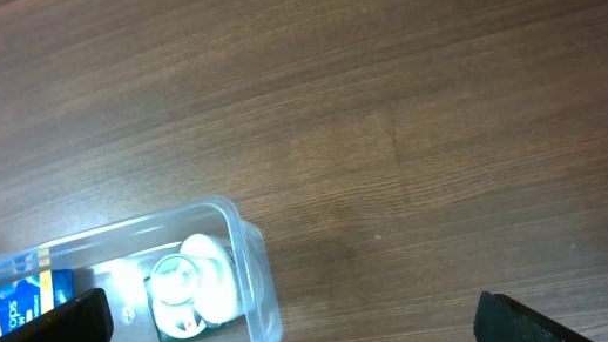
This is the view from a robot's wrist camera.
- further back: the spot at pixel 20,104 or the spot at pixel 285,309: The spot at pixel 20,104.
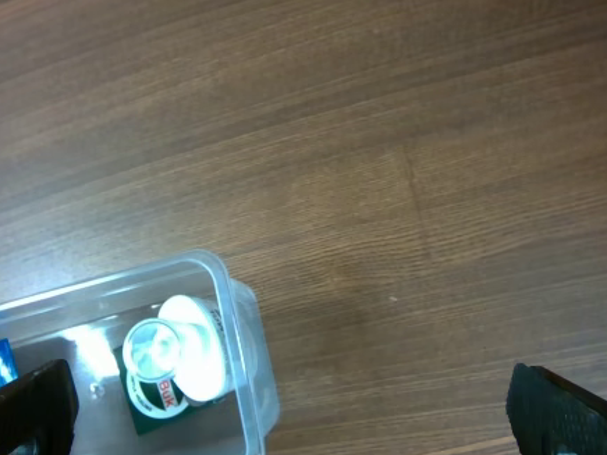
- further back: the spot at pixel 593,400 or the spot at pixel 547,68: The spot at pixel 547,68.
